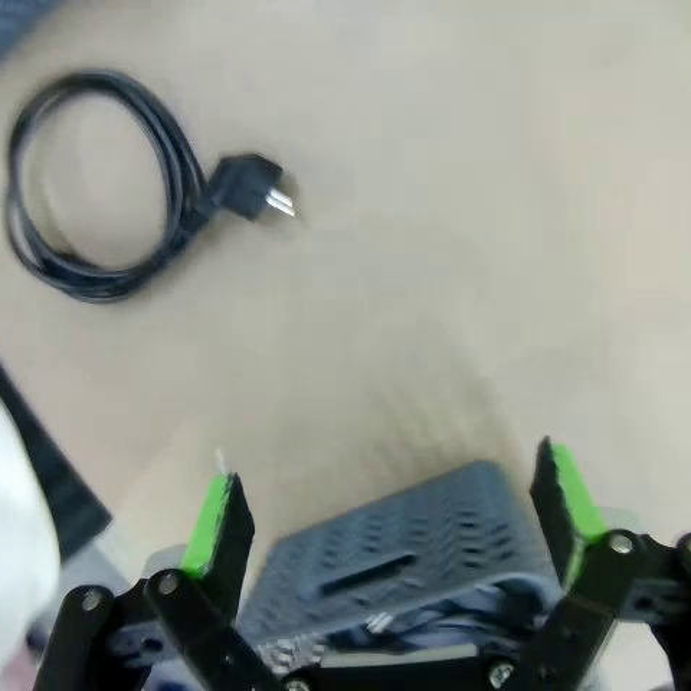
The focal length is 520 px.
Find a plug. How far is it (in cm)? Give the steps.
Pixel: (244, 180)
Edge pixels: (245, 154), (245, 218)
Size in the image = 218 - 154 = 64 px
Actual size ≈ 3.6 cm
Depth = focal length · actual size / size in the image = 520 · 3.6 / 64 = 29.2 cm
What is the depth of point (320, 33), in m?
0.272
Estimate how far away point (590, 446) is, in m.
0.325
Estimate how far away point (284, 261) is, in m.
0.322
